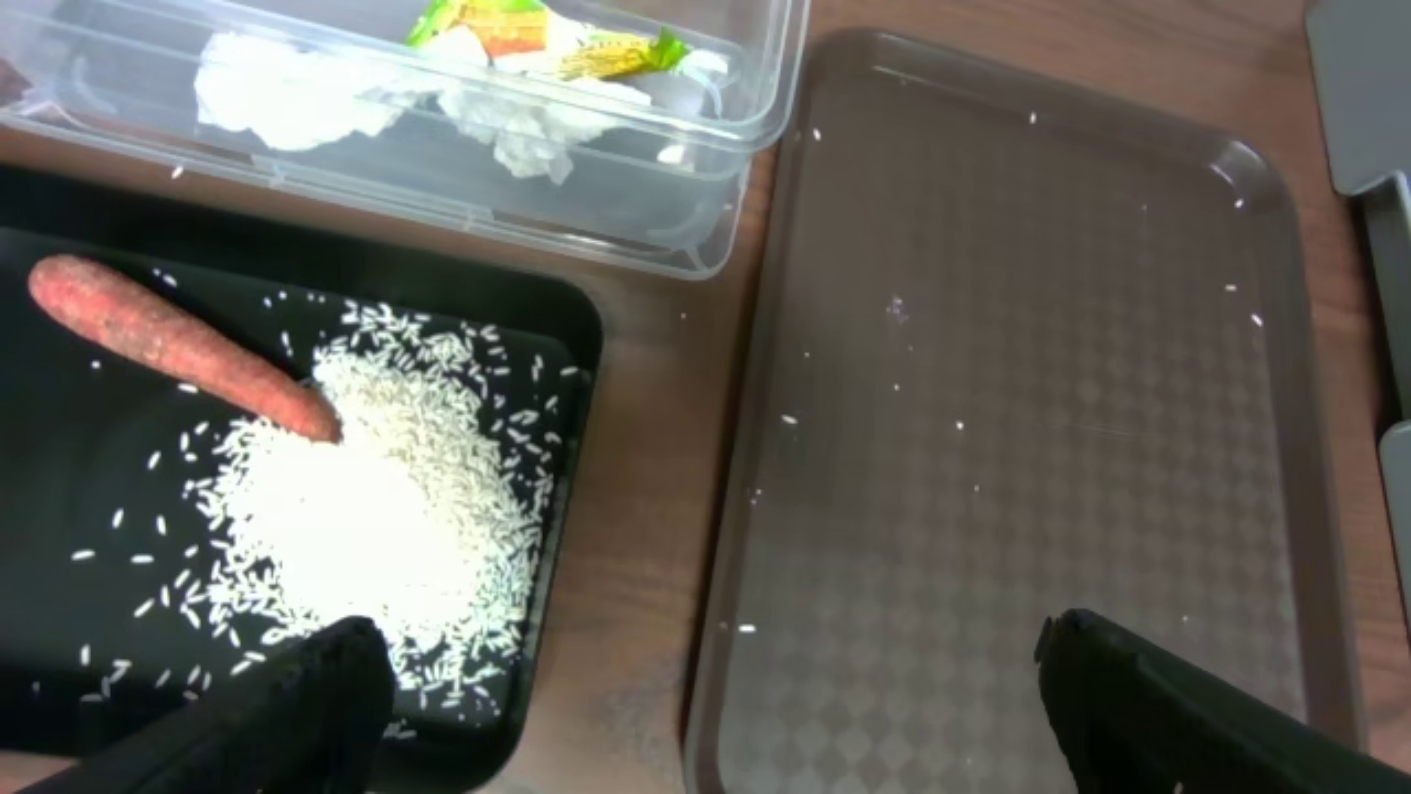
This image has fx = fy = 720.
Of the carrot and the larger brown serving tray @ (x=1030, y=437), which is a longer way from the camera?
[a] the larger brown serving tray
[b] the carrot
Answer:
a
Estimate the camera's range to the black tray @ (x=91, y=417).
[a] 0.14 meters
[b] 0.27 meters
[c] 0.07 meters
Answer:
b
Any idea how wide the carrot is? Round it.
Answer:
0.02 meters.
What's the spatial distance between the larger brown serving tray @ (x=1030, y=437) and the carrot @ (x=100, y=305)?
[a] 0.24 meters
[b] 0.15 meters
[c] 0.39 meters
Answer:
c
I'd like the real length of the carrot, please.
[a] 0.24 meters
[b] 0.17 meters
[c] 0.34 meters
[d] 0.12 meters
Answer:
d
